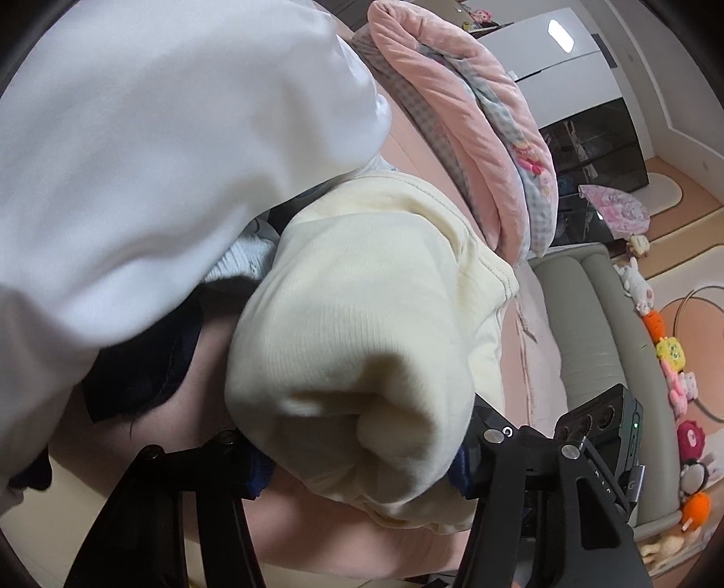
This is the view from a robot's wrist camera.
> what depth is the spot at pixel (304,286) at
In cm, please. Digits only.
7.1
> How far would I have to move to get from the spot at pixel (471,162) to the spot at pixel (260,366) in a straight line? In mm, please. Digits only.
821
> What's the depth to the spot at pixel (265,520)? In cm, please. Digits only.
9.9
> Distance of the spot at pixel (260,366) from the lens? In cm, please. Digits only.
6.1
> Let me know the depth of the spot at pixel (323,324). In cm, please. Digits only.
6.3
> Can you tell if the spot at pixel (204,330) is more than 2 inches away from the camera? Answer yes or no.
Yes
